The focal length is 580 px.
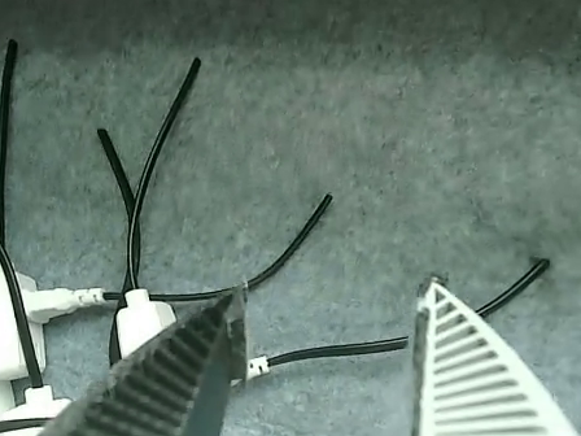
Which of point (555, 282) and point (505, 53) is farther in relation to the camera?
point (505, 53)

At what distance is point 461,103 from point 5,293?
9.07 inches

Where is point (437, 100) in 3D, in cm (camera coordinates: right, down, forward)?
(7.0, -5.6, 28.2)

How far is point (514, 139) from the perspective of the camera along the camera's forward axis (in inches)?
10.72

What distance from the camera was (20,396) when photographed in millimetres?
273

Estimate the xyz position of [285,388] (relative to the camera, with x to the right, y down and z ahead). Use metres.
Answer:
(-0.002, 0.076, 0.263)

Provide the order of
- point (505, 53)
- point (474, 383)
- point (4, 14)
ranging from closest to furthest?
1. point (474, 383)
2. point (505, 53)
3. point (4, 14)

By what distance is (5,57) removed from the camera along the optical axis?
323mm

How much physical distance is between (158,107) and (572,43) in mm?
203

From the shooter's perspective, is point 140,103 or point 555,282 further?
point 140,103

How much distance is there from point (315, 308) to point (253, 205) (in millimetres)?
58

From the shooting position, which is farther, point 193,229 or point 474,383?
point 193,229

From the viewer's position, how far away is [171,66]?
1.011ft

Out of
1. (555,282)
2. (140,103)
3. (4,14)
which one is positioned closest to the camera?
(555,282)

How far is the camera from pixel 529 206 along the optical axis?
0.869 feet

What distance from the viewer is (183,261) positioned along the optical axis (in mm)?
284

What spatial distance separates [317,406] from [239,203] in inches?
3.98

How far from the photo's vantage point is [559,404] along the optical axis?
0.245 m

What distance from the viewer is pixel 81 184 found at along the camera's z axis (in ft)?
0.989

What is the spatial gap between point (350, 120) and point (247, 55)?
0.066 meters

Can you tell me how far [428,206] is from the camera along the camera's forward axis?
271 mm

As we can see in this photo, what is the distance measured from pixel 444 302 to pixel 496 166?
17.1 cm

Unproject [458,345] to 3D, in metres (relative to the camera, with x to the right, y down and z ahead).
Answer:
(0.029, 0.022, 0.105)
